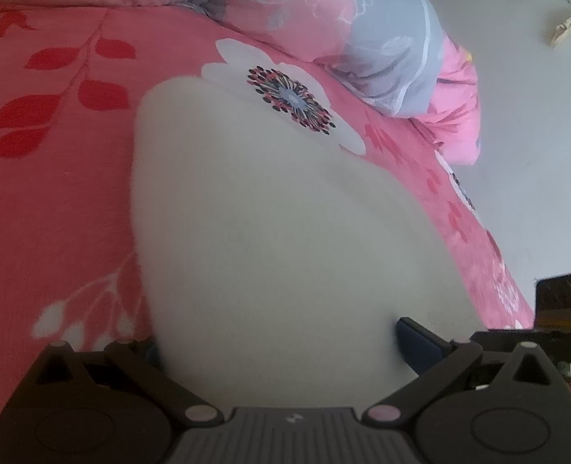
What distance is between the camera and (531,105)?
1041 millimetres

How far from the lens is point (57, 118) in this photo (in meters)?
0.154

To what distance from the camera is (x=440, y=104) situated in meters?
0.609

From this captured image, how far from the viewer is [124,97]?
0.667 feet

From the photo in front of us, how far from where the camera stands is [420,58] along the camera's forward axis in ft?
1.450

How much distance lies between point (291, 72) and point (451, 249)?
35.7 centimetres

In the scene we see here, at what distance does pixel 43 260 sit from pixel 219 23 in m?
0.435

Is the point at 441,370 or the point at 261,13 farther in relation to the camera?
the point at 261,13

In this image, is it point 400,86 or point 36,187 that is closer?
point 36,187

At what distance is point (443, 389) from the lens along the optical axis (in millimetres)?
65

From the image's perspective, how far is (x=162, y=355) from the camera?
0.314ft

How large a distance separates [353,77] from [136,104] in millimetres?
429

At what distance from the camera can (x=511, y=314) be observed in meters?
0.467

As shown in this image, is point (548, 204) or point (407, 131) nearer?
point (407, 131)

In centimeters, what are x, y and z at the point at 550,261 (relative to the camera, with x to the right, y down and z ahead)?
(115.6, 10.9, 96.6)

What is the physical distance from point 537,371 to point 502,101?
1.660 metres

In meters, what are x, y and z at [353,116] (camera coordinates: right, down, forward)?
(0.110, -0.192, 0.474)

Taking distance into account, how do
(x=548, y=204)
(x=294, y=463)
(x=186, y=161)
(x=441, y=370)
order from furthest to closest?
(x=548, y=204) → (x=186, y=161) → (x=441, y=370) → (x=294, y=463)

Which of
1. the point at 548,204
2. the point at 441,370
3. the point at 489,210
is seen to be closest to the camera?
the point at 441,370

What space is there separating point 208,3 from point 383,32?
0.271m

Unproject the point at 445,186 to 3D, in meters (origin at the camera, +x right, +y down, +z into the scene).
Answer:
(0.351, -0.104, 0.607)

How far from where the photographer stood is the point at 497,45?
1.139 meters

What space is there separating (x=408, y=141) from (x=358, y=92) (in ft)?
0.522
